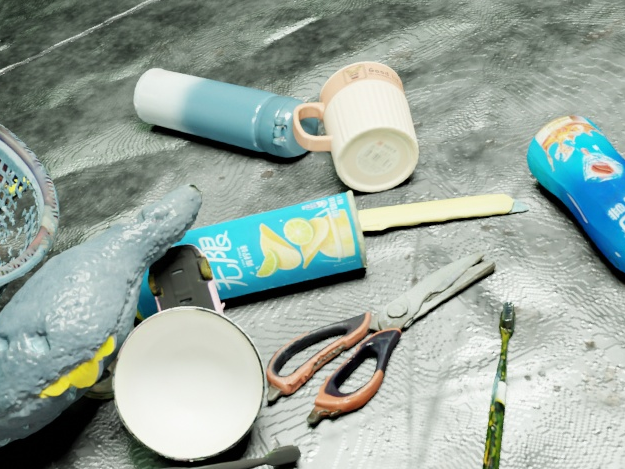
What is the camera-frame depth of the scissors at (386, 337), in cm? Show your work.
Edges: (267, 379), (494, 269)
Physical span across the line of sight ≈ 20.4 cm
Span in the image = √((494 - 267)² + (379 - 269)²) = 252 px
Focal length ≈ 920 px
Depth = focal length × physical span / span in the image = 920 × 20.4 / 252 = 74.5 cm
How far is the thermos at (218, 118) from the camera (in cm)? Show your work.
Edges: (133, 92), (292, 128)
Physical span across the line of sight ≈ 17.7 cm
Span in the image = √((292 - 133)² + (128 - 92)²) = 163 px
Depth = focal length × physical span / span in the image = 920 × 17.7 / 163 = 99.9 cm
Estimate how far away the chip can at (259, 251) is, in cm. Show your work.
Edges: (174, 245), (354, 201)
Physical span across the line of sight ≈ 16.4 cm
Span in the image = √((354 - 174)² + (245 - 201)²) = 185 px
Depth = focal length × physical span / span in the image = 920 × 16.4 / 185 = 81.6 cm
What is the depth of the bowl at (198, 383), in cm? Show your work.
Edges: (188, 306), (188, 461)
Physical span across the line of sight ≈ 12.2 cm
Span in the image = 461 - 306 = 155 px
Depth = focal length × physical span / span in the image = 920 × 12.2 / 155 = 72.4 cm
